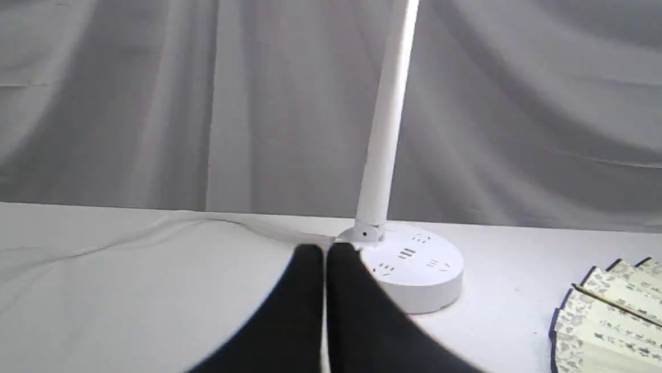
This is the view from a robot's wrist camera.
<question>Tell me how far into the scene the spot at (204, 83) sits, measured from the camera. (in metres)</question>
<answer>Roughly 1.347 metres.</answer>
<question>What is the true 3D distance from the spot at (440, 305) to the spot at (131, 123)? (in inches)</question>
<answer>Around 43.2 inches, point to point.</answer>
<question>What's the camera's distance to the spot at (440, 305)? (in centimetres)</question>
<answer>Depth: 54.2 centimetres.</answer>
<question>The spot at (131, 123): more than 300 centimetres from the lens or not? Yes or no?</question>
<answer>no</answer>
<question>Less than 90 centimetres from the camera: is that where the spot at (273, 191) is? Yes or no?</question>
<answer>no</answer>
